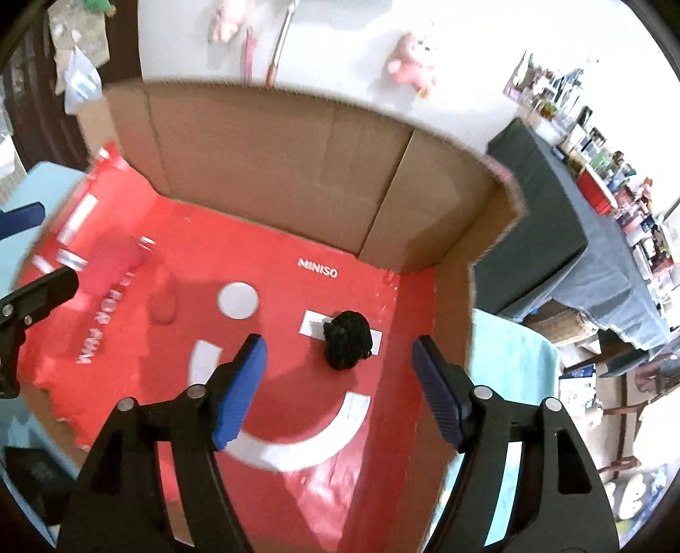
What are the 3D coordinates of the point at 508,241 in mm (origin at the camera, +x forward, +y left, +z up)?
(646, -500, 88)

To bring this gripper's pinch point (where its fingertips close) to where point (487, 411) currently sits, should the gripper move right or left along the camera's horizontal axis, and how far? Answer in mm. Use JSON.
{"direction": "right", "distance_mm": 43}

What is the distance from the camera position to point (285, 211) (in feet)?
0.731

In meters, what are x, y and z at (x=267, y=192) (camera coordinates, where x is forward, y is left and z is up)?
(0.209, 0.059, 0.067)

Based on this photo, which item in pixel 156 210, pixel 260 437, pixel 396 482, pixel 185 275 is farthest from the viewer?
pixel 156 210

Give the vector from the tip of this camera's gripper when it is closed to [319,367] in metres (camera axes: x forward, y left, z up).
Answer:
(0.060, 0.015, -0.036)

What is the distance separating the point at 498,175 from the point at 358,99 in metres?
0.982

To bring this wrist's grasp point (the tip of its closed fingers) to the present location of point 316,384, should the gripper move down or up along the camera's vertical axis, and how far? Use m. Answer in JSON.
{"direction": "down", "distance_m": 0.048}

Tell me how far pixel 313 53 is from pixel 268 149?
0.944 m

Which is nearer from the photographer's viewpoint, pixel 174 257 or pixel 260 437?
pixel 260 437

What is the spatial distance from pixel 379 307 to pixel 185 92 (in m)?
0.239

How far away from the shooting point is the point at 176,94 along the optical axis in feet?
0.448

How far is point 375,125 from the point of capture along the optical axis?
0.456 feet

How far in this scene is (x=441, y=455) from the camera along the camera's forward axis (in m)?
0.110

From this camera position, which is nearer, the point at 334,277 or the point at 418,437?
the point at 418,437

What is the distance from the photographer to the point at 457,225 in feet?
0.591

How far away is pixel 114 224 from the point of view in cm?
19.3

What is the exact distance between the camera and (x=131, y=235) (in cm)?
20.8

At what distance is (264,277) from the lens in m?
0.217

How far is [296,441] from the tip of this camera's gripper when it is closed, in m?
0.094

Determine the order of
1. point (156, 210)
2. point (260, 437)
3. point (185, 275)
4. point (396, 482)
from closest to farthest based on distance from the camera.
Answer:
1. point (396, 482)
2. point (260, 437)
3. point (185, 275)
4. point (156, 210)

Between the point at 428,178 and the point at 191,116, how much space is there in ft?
0.597

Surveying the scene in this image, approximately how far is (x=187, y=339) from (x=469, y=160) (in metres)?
0.236

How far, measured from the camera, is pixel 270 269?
0.728 ft

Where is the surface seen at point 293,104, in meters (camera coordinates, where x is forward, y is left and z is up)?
(0.138, 0.027, 0.104)

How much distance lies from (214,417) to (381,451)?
146 millimetres

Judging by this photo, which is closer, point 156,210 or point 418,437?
point 418,437
